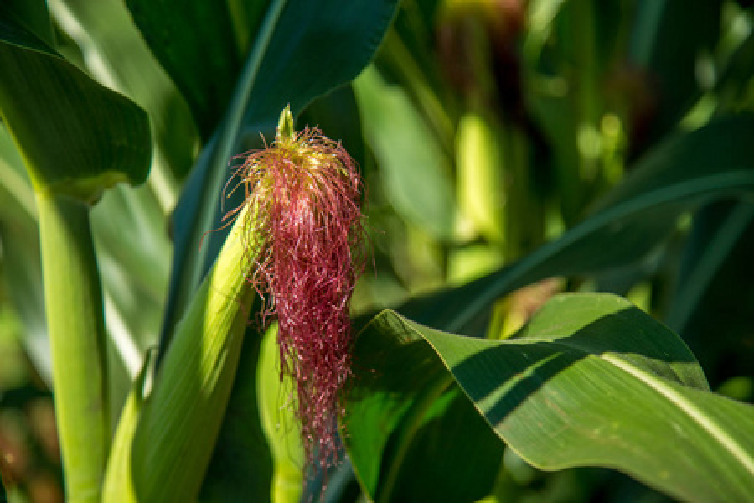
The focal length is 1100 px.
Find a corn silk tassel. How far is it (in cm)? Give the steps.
Position in the image: (307, 267)
Edges: (287, 109), (324, 468)
Size in the image = √((324 − 287)² + (468 − 109)²) = 361 px
True size ≈ 16.0 cm
Distance from the camera = focal length × true size / size in the image = 1100 × 16.0 / 361 = 48.8 cm
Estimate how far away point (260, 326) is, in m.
0.55
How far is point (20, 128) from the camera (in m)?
0.49
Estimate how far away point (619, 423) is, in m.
0.42
